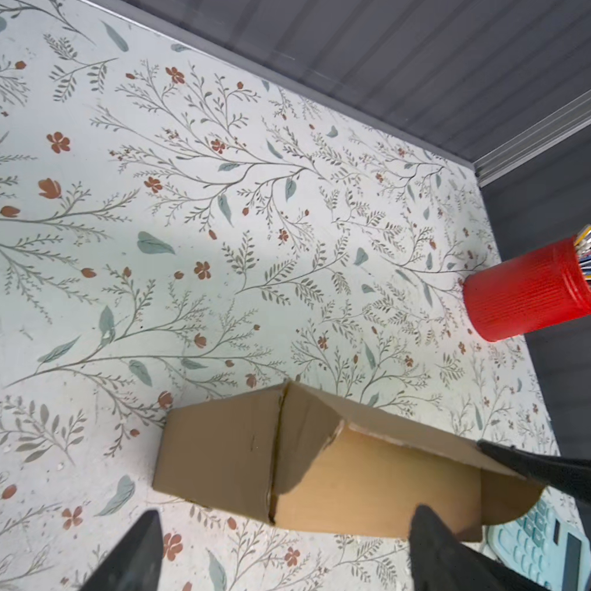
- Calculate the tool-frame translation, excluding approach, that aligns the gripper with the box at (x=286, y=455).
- It's 0.2 cm to the right and 3.4 cm down.
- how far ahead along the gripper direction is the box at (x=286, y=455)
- Still 5.6 cm.
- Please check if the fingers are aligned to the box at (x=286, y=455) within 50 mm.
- Yep
